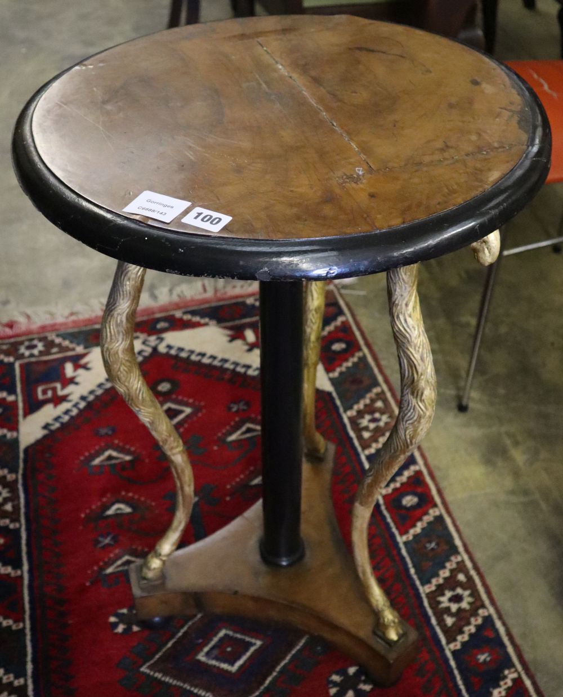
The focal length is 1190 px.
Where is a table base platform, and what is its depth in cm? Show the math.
Position in the image: (280, 588)
Opposite edges: (134, 565), (414, 630)
Size in pixels = √((414 − 134)² + (630 − 565)²) = 287 px
Real size ≈ 39.9 cm
Distance from the camera = focal length × real size ÷ size in pixels = 1190 × 39.9 ÷ 287 = 165.4 cm
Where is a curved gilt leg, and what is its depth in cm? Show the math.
Position in the image: (399, 434)
Opposite edges: (374, 629), (416, 264)
Size in pixels = √((416 − 374)² + (629 − 264)²) = 367 px
Real size ≈ 41.9 cm
Distance from the camera = focal length × real size ÷ size in pixels = 1190 × 41.9 ÷ 367 = 135.9 cm
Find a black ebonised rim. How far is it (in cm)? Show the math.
Position in the image: (284, 251)
Opposite edges: (53, 222), (539, 189)
Size in pixels = √((539 − 53)² + (222 − 189)²) = 487 px
Real size ≈ 47.8 cm
Distance from the camera = focal length × real size ÷ size in pixels = 1190 × 47.8 ÷ 487 = 116.8 cm
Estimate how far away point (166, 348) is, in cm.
216.5
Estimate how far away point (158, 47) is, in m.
1.51
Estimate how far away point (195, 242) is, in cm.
115.0
